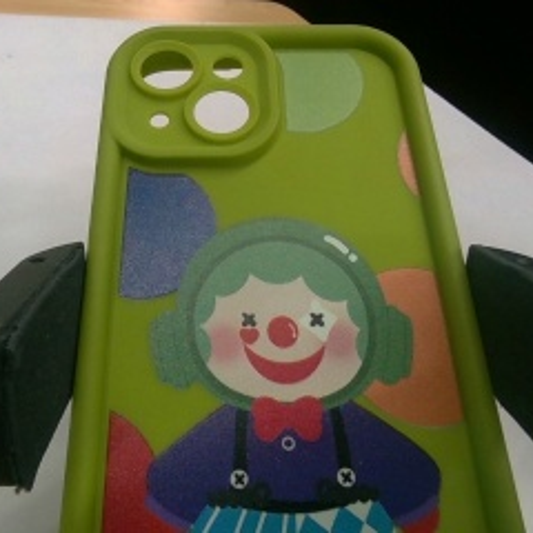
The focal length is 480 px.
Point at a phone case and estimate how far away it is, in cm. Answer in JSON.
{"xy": [285, 411], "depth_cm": 7.8}
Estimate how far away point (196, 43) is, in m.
0.108
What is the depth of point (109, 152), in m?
0.097
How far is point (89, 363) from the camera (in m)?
0.080
